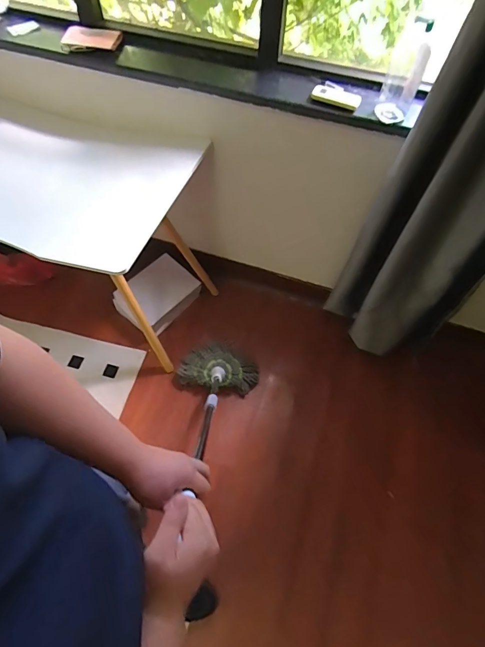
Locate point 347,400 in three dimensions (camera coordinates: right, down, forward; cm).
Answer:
(41.3, 30.3, 146.7)

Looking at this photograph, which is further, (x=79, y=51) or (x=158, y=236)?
(x=158, y=236)

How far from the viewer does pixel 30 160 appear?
1.26 metres

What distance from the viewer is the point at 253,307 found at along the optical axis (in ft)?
5.31

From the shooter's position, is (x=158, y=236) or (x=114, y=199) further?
(x=158, y=236)

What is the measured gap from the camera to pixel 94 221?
1.34m

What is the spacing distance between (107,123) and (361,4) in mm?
1281

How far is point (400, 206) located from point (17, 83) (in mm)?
1267

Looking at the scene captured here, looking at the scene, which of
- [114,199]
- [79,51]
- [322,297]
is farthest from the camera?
[322,297]

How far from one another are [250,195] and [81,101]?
615mm

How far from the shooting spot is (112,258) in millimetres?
1425

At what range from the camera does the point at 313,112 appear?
987mm

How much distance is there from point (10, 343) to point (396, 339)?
127.8 cm

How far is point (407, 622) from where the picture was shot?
111.7 cm

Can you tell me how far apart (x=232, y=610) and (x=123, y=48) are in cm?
168.8

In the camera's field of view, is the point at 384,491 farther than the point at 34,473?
Yes

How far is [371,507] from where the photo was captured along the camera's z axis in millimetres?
1285

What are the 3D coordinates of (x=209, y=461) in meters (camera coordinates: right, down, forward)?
(-0.117, 0.484, 1.310)

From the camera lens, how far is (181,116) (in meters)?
1.13

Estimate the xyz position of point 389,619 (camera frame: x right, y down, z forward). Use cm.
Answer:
(43.8, 88.2, 111.5)

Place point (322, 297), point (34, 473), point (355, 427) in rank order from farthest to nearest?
point (322, 297) > point (355, 427) > point (34, 473)

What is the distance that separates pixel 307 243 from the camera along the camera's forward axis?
1.45m

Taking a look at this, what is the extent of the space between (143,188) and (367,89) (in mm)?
731
